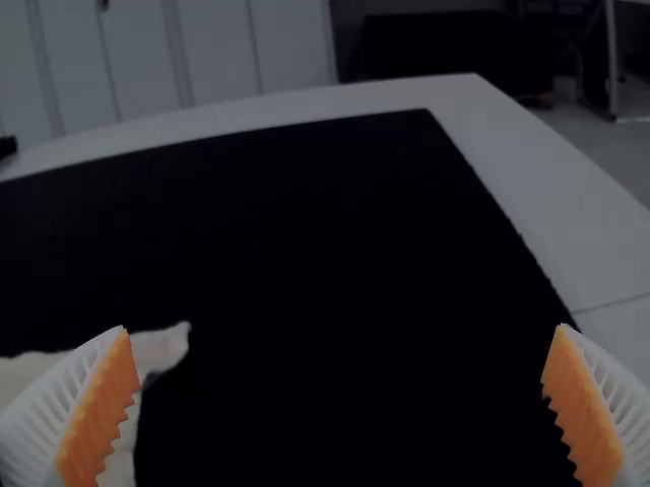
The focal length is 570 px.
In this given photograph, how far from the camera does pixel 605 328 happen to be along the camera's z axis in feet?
1.342

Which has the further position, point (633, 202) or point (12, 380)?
point (633, 202)

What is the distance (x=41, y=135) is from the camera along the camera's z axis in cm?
333.0

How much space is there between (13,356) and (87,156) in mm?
584

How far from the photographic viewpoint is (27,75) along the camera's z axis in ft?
10.116

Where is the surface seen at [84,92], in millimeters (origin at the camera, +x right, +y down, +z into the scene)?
(-1633, -1065, 3227)

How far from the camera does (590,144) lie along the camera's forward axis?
2604 millimetres

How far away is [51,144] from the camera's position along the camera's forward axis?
1048 mm

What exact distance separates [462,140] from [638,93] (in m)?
3.426

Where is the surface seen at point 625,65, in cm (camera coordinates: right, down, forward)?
(230.7, -148.9, 360.0)

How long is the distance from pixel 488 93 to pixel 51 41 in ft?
10.338

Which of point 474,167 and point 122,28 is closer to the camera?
point 474,167

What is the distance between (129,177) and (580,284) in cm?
61.0

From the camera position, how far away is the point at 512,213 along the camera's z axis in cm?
58.5

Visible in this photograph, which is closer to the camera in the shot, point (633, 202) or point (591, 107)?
point (633, 202)

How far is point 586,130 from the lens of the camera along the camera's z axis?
2.790 metres

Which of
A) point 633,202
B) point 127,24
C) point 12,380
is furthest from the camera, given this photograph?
point 127,24

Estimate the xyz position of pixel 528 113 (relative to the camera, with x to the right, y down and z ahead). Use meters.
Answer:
(0.331, -0.238, 0.871)

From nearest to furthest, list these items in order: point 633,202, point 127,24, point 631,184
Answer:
point 633,202, point 631,184, point 127,24

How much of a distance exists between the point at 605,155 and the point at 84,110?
3164 mm

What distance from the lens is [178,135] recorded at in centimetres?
93.7

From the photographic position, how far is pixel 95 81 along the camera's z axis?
3201 mm

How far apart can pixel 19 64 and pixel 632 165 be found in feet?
12.355
